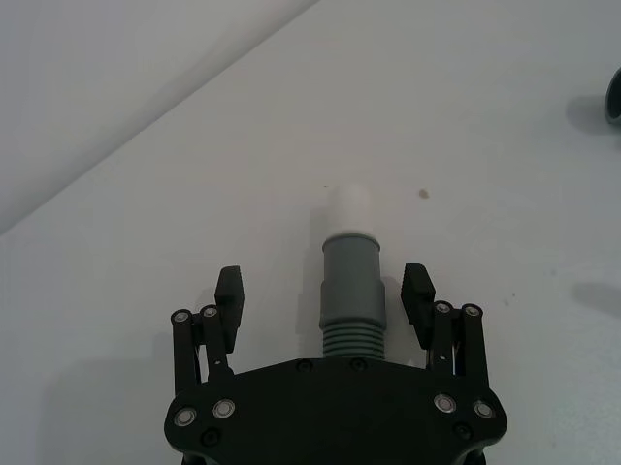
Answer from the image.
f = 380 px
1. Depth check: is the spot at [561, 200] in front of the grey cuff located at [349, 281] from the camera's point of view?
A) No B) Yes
A
